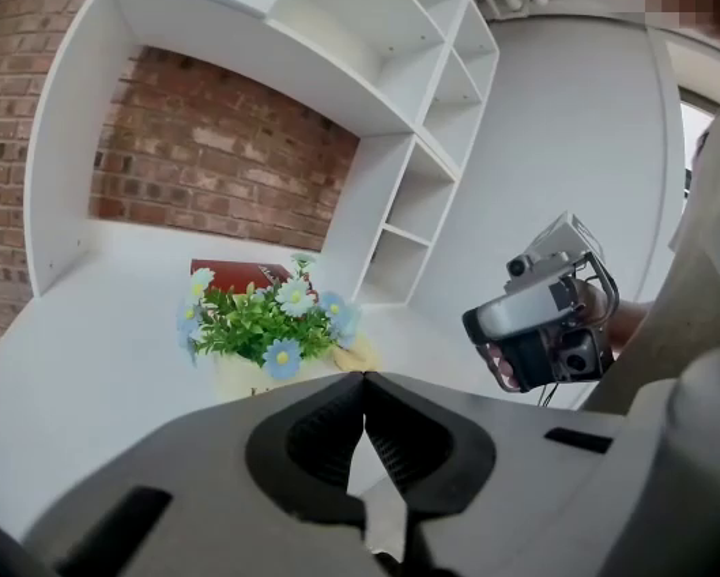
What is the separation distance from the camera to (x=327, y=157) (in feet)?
2.070

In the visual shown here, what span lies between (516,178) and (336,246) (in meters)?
0.861

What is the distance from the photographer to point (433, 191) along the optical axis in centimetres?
68.4

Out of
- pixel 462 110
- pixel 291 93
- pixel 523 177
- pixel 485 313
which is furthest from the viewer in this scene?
pixel 523 177

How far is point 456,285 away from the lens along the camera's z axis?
0.953 meters

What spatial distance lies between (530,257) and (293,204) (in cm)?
67.6

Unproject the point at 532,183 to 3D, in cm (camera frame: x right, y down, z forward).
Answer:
(75.8, -44.8, 66.8)

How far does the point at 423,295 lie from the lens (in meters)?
1.079

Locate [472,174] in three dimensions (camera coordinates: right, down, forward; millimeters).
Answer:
(567, -562, 858)

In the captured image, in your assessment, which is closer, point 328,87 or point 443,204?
point 328,87

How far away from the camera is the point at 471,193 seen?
2.863 feet

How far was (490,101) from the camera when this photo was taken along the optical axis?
0.729 m

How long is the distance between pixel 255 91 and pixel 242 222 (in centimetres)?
39.7

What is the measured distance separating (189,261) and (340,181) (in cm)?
56.8

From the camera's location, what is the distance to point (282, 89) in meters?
0.376

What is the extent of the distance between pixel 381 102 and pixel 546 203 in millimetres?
796

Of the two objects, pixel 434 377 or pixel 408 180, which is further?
pixel 408 180

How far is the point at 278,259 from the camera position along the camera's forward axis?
62.3 centimetres

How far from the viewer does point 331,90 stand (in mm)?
346

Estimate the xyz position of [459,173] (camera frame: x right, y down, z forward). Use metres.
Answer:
(0.350, -0.400, 0.613)

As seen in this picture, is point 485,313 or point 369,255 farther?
point 369,255

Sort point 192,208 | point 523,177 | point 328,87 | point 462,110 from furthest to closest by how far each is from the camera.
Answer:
1. point 523,177
2. point 462,110
3. point 192,208
4. point 328,87

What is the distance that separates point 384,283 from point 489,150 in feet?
2.798
